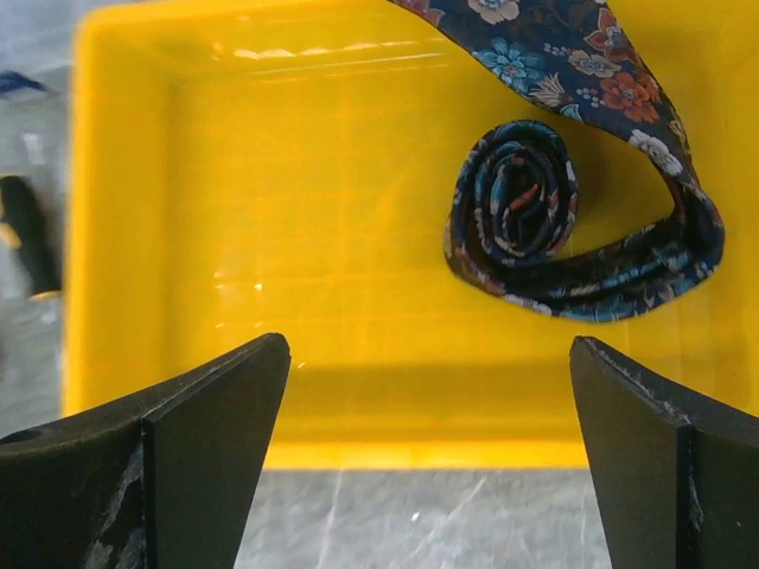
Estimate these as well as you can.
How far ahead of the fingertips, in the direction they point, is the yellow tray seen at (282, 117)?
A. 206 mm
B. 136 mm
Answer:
A
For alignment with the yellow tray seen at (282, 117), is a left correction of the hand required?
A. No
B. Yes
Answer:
B
